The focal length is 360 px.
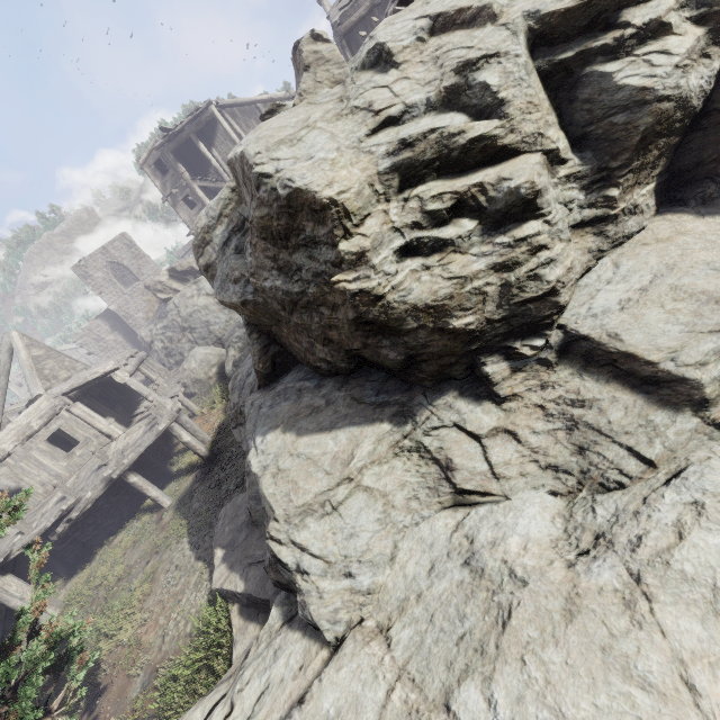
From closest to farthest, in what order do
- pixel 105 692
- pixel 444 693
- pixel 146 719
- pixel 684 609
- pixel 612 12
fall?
pixel 684 609 → pixel 444 693 → pixel 612 12 → pixel 146 719 → pixel 105 692

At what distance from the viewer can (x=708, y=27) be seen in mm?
3697

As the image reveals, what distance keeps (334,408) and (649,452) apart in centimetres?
386

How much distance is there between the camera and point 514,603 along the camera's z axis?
3.31m

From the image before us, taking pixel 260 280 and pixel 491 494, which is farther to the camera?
pixel 260 280

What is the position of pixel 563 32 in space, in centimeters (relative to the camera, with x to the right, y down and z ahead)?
(214, -346, 380)

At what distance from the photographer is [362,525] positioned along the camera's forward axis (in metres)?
4.67

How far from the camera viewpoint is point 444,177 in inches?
161

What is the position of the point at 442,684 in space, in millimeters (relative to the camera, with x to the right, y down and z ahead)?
(747, 2932, 3252)

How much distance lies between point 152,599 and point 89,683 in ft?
6.39

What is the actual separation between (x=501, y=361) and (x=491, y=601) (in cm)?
258

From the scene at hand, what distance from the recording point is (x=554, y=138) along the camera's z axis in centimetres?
394

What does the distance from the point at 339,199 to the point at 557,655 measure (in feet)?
14.8

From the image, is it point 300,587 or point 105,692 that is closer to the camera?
point 300,587

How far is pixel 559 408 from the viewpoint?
168 inches

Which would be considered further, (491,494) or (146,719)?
(146,719)

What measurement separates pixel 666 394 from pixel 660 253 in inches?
70.3

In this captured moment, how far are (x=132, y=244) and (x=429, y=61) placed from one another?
131ft

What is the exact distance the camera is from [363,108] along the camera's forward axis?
4281mm

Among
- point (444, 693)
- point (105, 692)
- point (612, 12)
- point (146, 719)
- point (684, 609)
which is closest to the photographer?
point (684, 609)

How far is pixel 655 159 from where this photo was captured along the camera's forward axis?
4234 millimetres

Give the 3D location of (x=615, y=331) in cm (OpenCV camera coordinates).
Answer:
(286, -32, 402)

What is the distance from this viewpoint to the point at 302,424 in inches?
221
